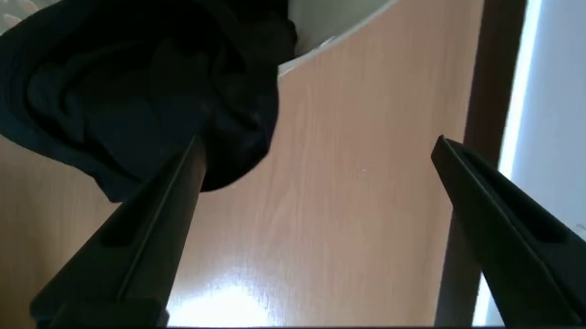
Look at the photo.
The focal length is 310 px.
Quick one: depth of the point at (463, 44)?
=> About 20in from the camera.
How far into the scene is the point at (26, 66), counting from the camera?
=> It's about 6in away.
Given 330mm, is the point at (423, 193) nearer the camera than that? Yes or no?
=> no
